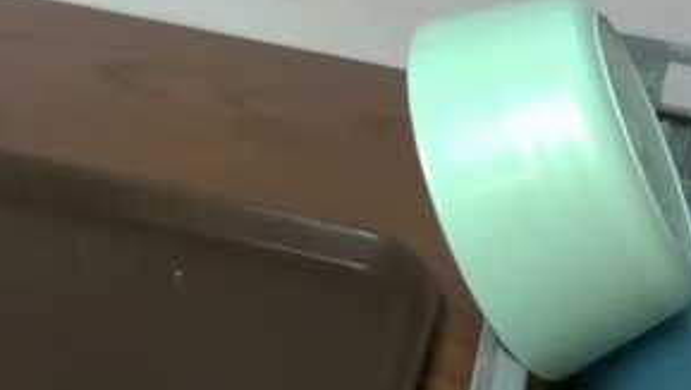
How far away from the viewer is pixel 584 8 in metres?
0.219

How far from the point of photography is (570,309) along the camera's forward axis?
21.0 centimetres

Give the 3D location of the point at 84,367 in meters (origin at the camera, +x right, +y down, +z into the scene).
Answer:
(-0.103, 0.069, 0.329)

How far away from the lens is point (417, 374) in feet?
1.086

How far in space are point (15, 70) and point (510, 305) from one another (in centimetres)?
45.6

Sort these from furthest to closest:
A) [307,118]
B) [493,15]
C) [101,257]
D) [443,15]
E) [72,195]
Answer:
[443,15], [307,118], [72,195], [101,257], [493,15]

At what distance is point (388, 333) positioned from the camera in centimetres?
35.5

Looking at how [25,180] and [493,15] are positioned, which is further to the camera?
[25,180]

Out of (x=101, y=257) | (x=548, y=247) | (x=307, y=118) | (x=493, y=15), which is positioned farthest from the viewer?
(x=307, y=118)

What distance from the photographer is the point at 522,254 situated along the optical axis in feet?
0.674

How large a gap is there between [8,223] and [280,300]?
0.478 feet

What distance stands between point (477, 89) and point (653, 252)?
0.216 ft

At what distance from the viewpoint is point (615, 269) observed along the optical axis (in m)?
0.204

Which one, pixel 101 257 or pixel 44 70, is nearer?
pixel 101 257

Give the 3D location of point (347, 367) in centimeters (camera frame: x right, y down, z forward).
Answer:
(0.2, 7.4, 33.7)

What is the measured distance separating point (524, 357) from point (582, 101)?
72 millimetres

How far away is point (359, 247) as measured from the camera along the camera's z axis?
1.302 ft

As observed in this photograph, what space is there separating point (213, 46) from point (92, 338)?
0.334 meters

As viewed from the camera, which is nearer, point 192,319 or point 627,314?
point 627,314

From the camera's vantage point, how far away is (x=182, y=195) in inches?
16.51

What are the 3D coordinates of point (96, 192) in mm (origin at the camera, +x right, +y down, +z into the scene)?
(-128, -1, 428)

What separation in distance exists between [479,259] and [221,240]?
22.2cm

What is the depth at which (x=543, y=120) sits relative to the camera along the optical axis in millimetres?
203
